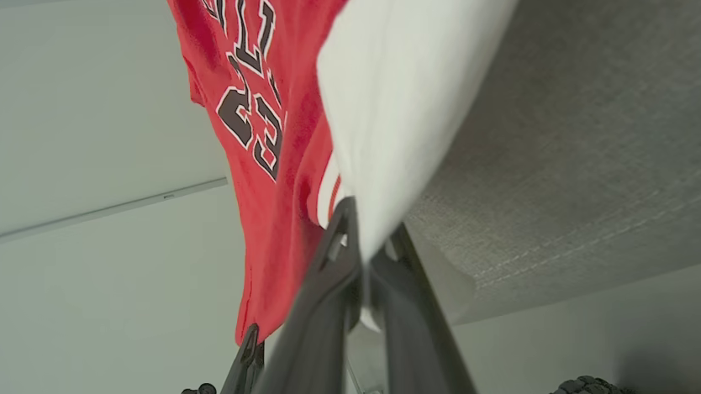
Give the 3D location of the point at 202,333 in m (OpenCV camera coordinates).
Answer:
(-0.459, 0.425, 1.306)

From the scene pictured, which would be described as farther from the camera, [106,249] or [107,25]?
[106,249]

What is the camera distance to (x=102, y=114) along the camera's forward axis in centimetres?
100.0

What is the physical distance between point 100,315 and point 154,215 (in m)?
0.341

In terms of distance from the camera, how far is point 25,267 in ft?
3.957

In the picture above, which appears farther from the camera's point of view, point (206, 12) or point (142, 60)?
point (142, 60)

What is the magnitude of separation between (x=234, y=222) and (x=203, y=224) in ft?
0.333

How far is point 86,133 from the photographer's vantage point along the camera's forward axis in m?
1.032

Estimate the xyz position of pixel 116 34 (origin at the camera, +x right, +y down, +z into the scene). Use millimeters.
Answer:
(-482, -336, 826)

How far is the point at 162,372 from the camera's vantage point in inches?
48.43

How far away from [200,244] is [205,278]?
0.116 m

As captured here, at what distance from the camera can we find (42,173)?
1.081m

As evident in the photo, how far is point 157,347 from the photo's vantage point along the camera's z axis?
124.7 cm

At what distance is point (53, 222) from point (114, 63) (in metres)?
0.693

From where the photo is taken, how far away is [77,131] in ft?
3.323

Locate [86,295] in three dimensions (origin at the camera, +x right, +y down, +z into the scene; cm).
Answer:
(-78.4, 29.2, 123.2)

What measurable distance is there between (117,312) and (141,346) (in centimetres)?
12.6

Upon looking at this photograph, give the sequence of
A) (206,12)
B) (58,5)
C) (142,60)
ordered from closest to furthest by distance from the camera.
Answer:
1. (206,12)
2. (58,5)
3. (142,60)

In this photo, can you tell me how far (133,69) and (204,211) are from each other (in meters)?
0.634

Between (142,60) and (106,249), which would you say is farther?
(106,249)

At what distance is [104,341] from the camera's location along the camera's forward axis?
120.5 centimetres

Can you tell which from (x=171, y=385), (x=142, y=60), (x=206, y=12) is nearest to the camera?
(x=206, y=12)

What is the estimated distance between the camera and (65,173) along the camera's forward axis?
1126 mm
